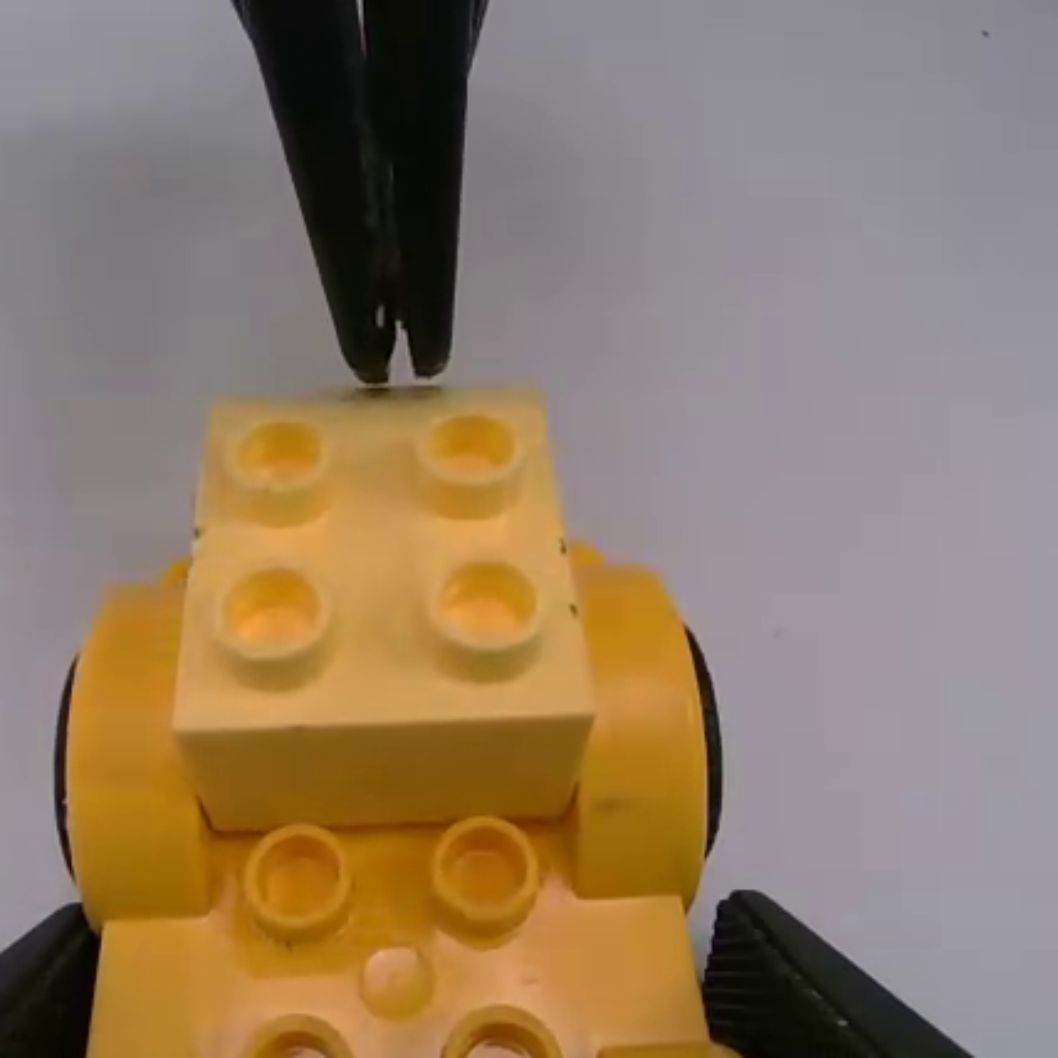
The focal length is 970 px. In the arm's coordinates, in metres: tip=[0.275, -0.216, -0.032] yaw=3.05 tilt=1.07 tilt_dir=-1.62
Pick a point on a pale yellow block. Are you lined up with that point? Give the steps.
Pale yellow block: pixel (384, 582)
Going straight down, the gripper lands at: (414, 953)
Offset right in the image ≈ -0.001 m
Offset up in the image ≈ 0.022 m
Image right, in the arm's axes = (cos(yaw), sin(yaw)) = (cos(3.05), sin(3.05)) = (-0.996, 0.091)
Image up, in the arm's axes = (-sin(yaw), cos(yaw)) = (-0.091, -0.996)
Move = offset right × image right + offset up × image up = -0.001 × (-0.996, 0.091) + 0.022 × (-0.091, -0.996) = (-0.001, -0.022) m
New position = tip + move = (0.275, -0.216) + (-0.001, -0.022) = (0.274, -0.238) m
Length of the move = √((-0.001)² + (-0.022)²) = 0.022 m
Lined up (within 0.02 m)? 0.022 ≥ 0.02, so no
